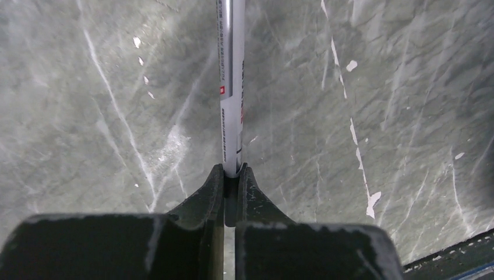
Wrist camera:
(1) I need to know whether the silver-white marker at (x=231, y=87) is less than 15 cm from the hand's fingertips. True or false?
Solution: True.
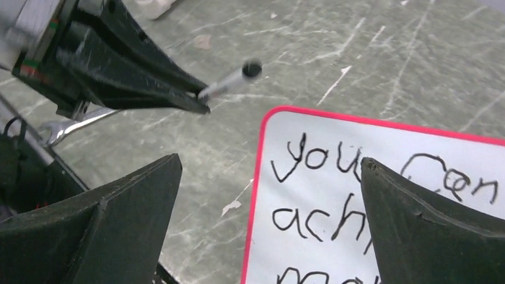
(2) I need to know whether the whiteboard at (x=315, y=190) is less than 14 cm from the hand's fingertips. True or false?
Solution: False.
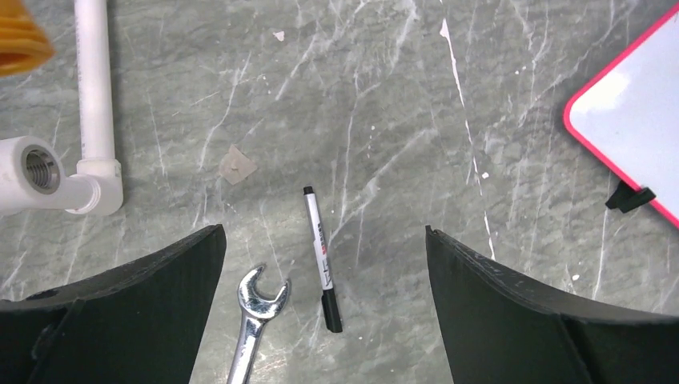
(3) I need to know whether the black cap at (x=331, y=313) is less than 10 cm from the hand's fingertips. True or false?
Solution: False.
